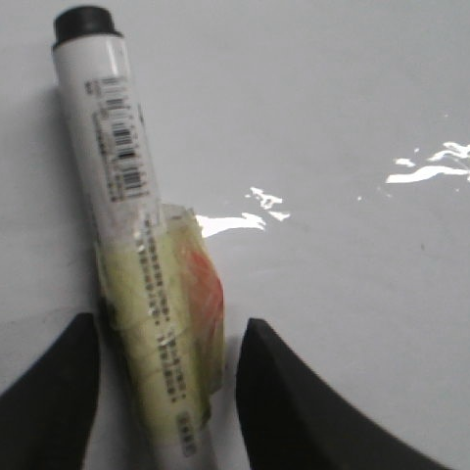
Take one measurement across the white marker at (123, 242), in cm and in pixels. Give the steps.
True span ≈ 1.5 cm
Opposite edges: (99, 248), (167, 233)
Span in pixels = sqrt((167 - 99)^2 + (248 - 233)^2) = 70 px
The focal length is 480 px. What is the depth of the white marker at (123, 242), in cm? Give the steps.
Depth = focal length * true span / span in pixels = 480 * 1.5 / 70 = 10.3 cm
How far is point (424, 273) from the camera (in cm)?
14.1
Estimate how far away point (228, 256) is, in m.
0.130
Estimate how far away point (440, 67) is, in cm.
13.8
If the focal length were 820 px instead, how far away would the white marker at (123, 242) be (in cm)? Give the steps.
Depth = focal length * true span / span in pixels = 820 * 1.5 / 70 = 17.6 cm
